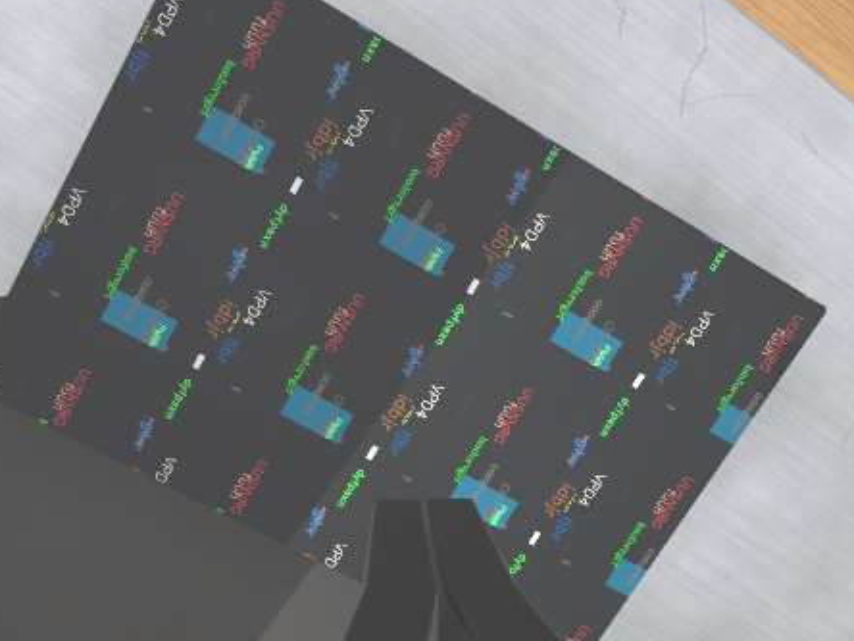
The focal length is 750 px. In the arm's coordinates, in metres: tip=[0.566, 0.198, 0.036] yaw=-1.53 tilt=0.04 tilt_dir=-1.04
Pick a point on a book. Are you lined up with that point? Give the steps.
Book: pixel (379, 303)
Going straight down, the gripper lands at: (378, 357)
Error right in the image ≈ 0.001 m
Error up in the image ≈ 0.017 m
Image right, in the arm's axes = (cos(yaw), sin(yaw)) = (cos(-1.53), sin(-1.53)) = (0.041, -0.999)
Image up, in the arm's axes = (-sin(yaw), cos(yaw)) = (0.999, 0.041)
Move = error right × image right + error up × image up = 0.001 × (0.041, -0.999) + 0.017 × (0.999, 0.041) = (0.017, 0.000) m
Goal = tip + move = (0.566, 0.198) + (0.017, 0.000) = (0.583, 0.198) m
Distance to move = √(0.017² + 0.000²) = 0.017 m
Lined up (within 0.02 m)? 0.017 < 0.02, so yes
